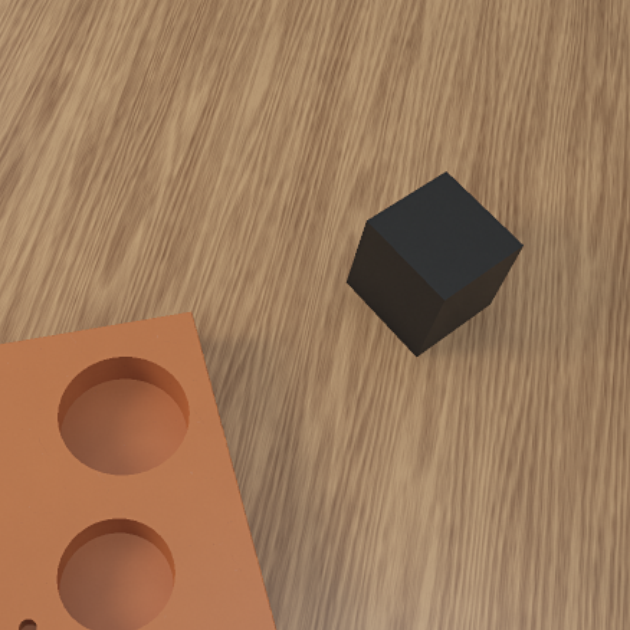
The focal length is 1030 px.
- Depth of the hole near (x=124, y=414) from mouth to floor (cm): 2 centimetres
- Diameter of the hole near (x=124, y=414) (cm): 5 centimetres
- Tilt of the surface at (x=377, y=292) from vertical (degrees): 0 deg
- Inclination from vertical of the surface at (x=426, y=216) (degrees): 90 deg
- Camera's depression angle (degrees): 58 deg
